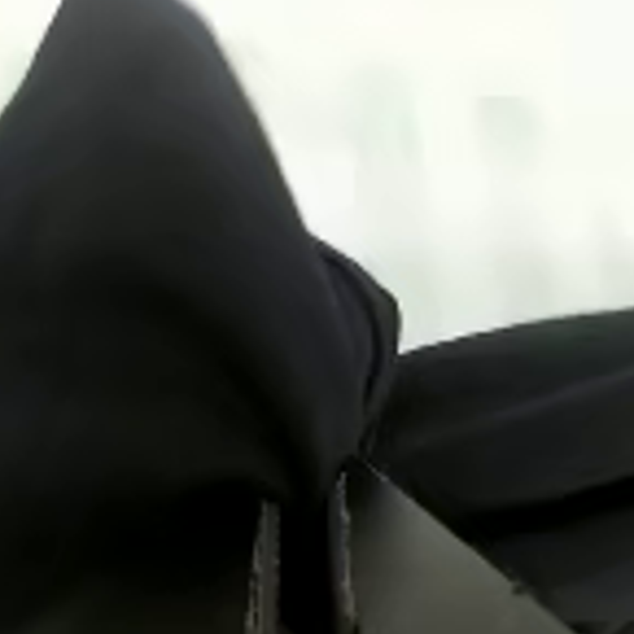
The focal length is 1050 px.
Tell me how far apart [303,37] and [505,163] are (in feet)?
0.378

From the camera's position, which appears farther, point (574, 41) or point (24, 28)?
point (574, 41)

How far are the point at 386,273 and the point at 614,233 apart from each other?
152 millimetres

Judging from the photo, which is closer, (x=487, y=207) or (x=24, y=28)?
(x=24, y=28)

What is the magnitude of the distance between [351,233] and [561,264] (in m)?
0.125

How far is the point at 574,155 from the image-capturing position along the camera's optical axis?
49.8 cm

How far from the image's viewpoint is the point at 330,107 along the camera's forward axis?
1.335 feet

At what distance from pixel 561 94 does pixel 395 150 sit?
117 millimetres

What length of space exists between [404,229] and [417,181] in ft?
0.075

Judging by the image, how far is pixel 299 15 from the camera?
1.324 feet

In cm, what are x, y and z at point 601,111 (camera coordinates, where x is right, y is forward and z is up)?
(13.9, 51.5, 10.1)

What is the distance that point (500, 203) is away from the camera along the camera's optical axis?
0.461m

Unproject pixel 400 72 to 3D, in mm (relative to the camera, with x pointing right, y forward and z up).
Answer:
(34, 433, 101)

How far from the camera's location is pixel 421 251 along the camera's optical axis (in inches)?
16.84

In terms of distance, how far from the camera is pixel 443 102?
446 mm

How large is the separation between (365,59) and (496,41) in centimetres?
8.3

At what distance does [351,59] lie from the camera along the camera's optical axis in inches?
16.43

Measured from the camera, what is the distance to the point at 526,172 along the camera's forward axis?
474mm

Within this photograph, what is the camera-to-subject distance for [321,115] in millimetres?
404

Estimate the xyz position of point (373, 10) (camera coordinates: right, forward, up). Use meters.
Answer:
(0.023, 0.428, 0.125)
